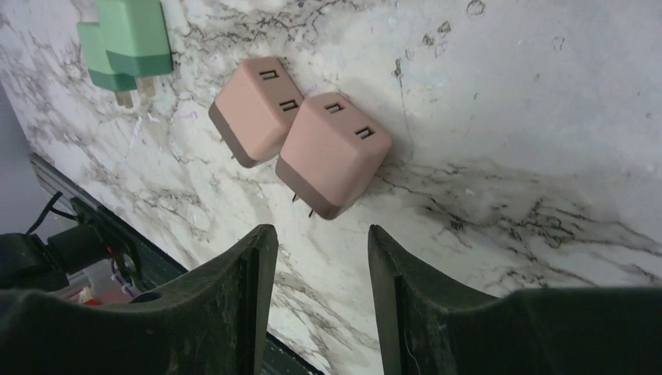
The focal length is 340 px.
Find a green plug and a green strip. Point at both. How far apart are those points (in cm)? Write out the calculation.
Green plug: pixel (132, 21), depth ≈ 20.4 cm
Green strip: pixel (147, 66), depth ≈ 21.9 cm
Gap in the image plane ≈ 2.2 cm
Depth gap = 21.9 - 20.4 = 1.5 cm
Total distance = √(gap in the image plane² + depth gap²) = √(2.2² + 1.5²) = 2.7 cm
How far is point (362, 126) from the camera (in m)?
0.147
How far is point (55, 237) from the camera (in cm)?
47.2
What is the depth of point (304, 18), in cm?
15.7
